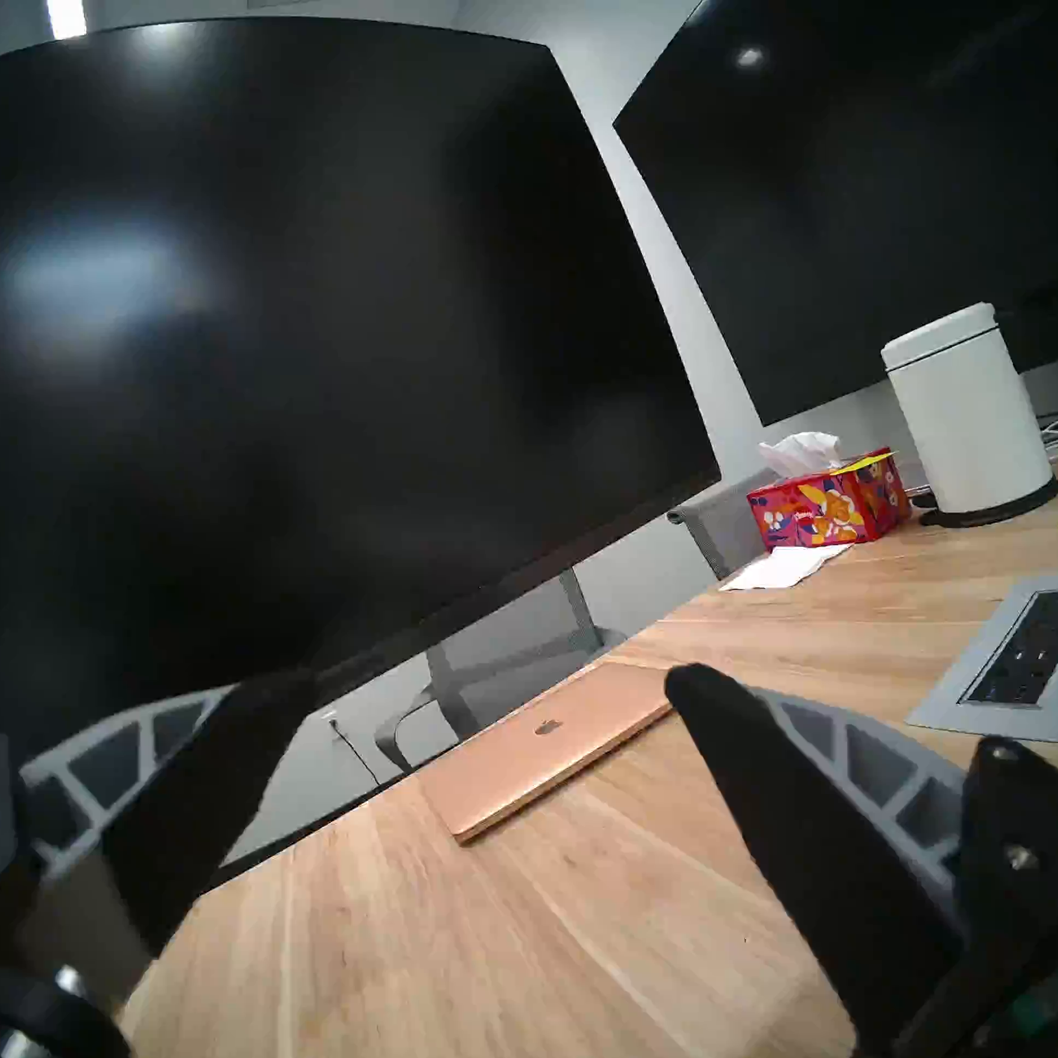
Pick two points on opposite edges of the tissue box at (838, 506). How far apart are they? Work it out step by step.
Real size ≈ 24.7 cm
Edges: (760, 531), (902, 486)
Size in the image = sqrt((902 - 760)^2 + (531 - 486)^2) = 149 px
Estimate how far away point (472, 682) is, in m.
1.362
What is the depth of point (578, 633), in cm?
125.3
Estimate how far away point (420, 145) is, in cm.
27.9
